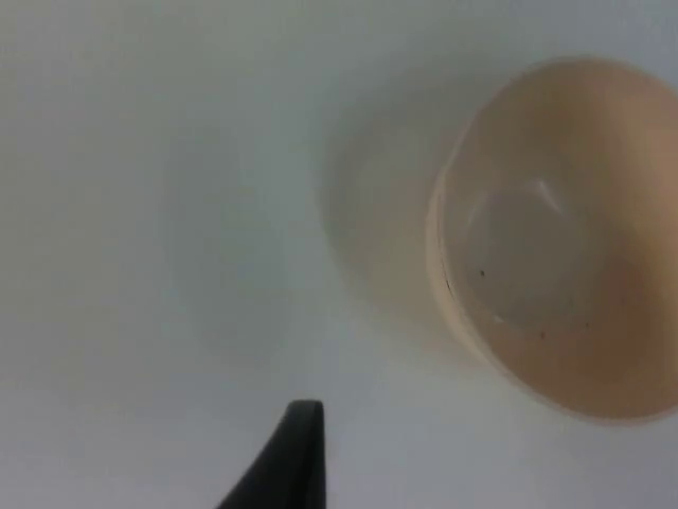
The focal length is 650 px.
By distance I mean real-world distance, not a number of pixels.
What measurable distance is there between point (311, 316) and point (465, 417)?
0.278ft

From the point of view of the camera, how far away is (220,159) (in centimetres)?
28.6

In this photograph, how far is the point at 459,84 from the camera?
1.065ft

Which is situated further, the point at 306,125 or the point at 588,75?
the point at 306,125

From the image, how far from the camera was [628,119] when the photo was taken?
0.28 metres

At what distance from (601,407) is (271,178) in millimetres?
168

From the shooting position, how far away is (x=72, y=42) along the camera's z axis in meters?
0.28

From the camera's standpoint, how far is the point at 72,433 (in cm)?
25.3

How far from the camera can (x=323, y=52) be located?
0.31 metres

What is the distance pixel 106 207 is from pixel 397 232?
128 millimetres

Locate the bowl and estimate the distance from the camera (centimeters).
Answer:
(561, 234), 32.7 centimeters

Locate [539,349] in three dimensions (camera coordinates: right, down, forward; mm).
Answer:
(92, 39, 304)

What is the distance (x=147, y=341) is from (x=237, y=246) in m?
0.05

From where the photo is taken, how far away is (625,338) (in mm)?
299

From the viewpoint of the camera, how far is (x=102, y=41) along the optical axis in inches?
11.07

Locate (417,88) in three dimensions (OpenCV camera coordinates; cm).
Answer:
(3.6, -8.7, 31.8)

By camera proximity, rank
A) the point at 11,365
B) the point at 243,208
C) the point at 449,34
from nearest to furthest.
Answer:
1. the point at 11,365
2. the point at 243,208
3. the point at 449,34

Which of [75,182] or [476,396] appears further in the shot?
[476,396]
